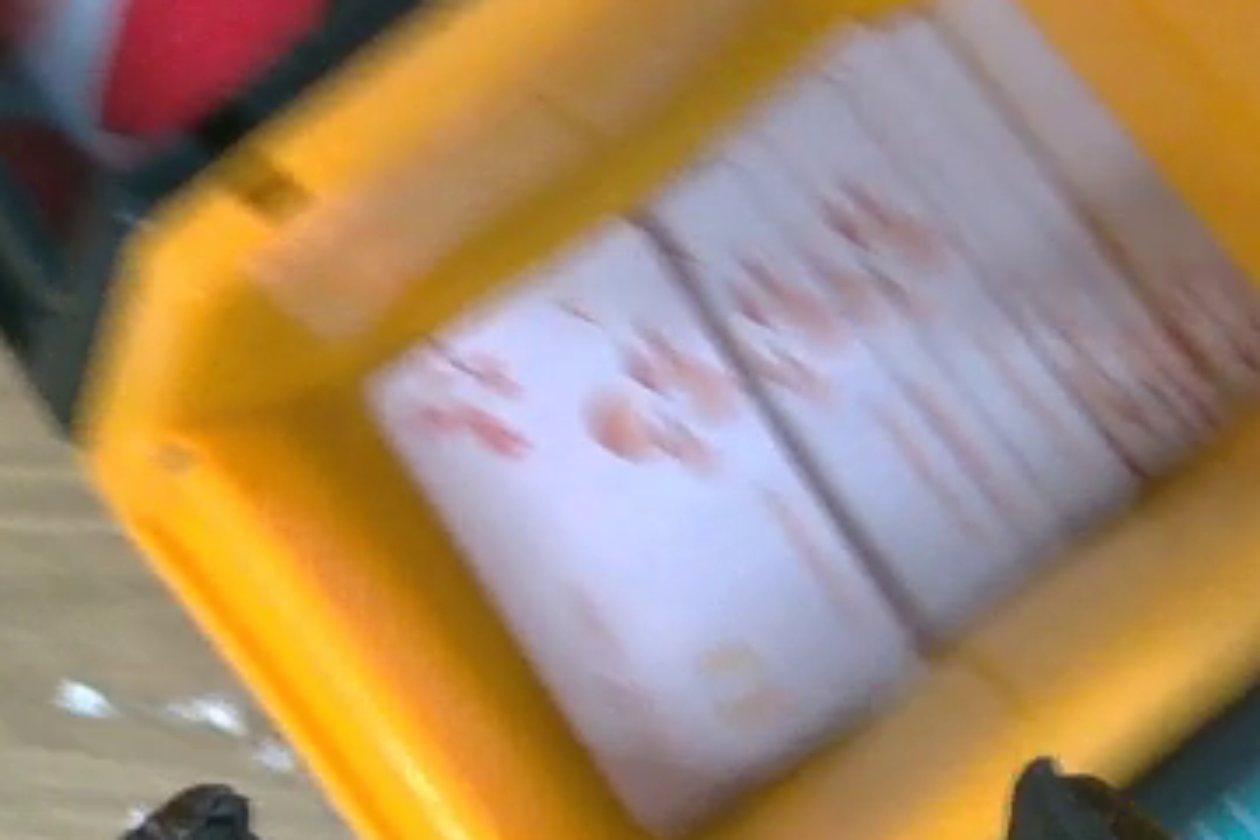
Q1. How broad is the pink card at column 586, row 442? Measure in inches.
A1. 2.1 inches

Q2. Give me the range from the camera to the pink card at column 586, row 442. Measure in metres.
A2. 0.229 metres

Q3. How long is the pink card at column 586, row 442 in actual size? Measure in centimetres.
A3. 9.0 centimetres

